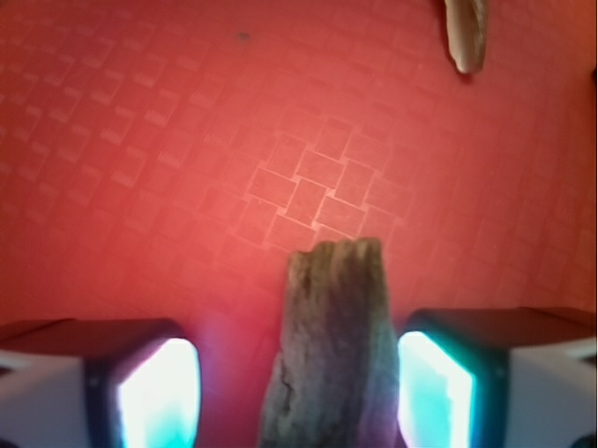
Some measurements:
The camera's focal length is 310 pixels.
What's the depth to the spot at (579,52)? It's about 87 mm away.
